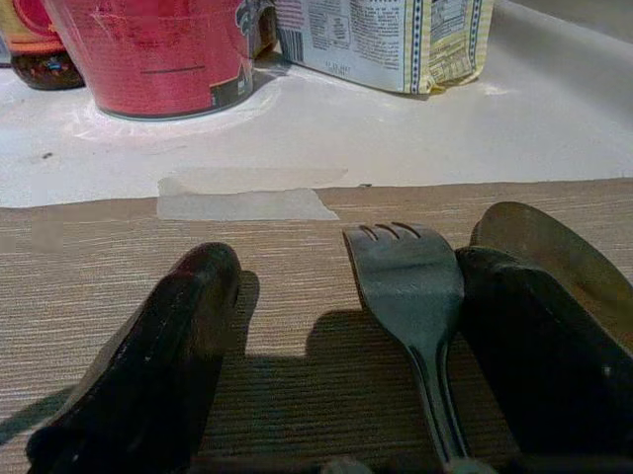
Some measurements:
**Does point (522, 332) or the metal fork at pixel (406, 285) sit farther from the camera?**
The metal fork at pixel (406, 285)

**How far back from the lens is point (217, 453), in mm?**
83 millimeters

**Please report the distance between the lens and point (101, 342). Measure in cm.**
10.4 centimeters

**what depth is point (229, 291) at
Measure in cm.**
9.8 centimeters

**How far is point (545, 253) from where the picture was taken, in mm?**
121 millimeters

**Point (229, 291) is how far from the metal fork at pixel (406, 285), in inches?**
1.7 inches

